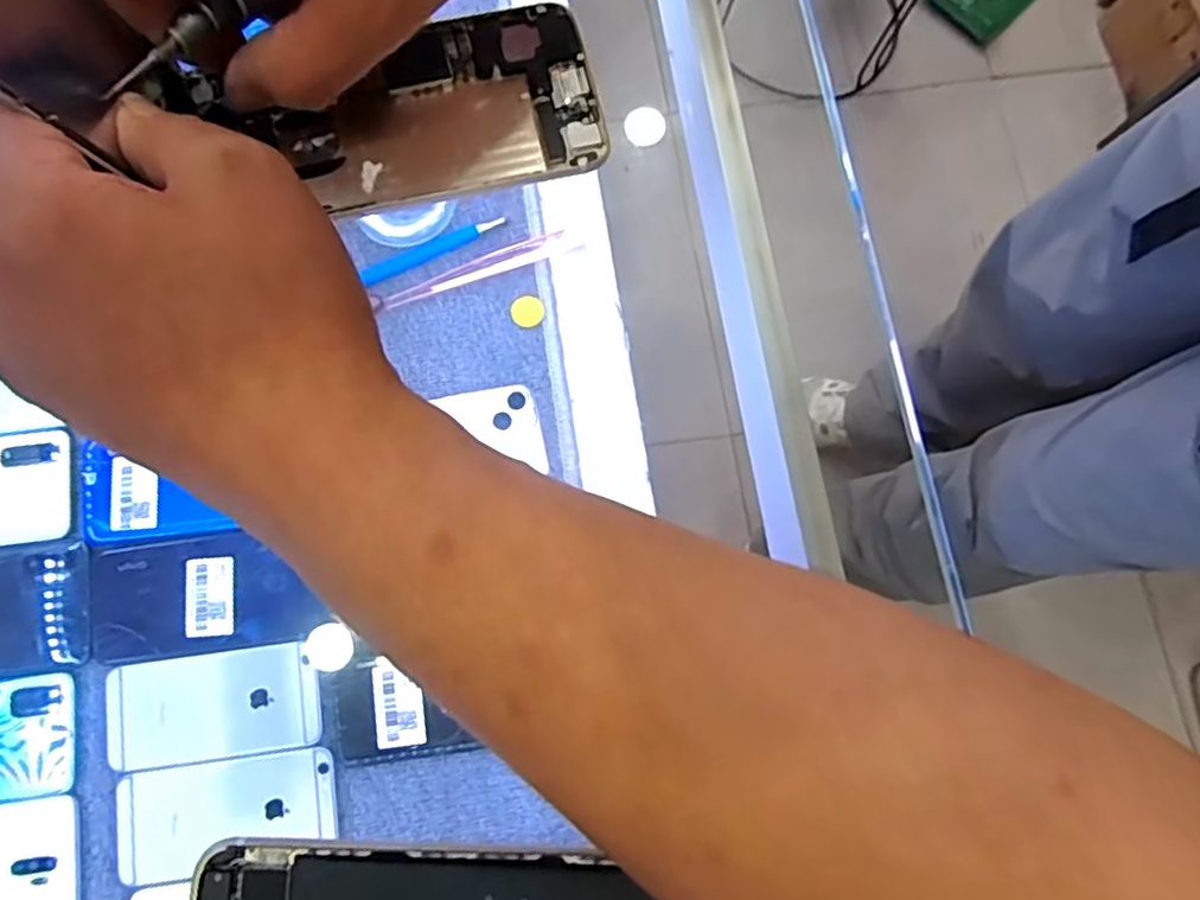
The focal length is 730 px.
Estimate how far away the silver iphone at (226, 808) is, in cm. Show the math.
Opposite edges: (115, 833), (336, 801)
Real size across the view ≈ 13.9 cm
Size in pixels = √((336 − 115)² + (833 − 801)²) = 223 px
Distance = focal length × real size / size in pixels = 730 × 13.9 / 223 = 45.5 cm
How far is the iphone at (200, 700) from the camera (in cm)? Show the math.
Opposite edges: (106, 721), (319, 692)
Real size across the view ≈ 13.8 cm
Size in pixels = √((319 − 106)² + (721 − 692)²) = 215 px
Distance = focal length × real size / size in pixels = 730 × 13.8 / 215 = 46.9 cm
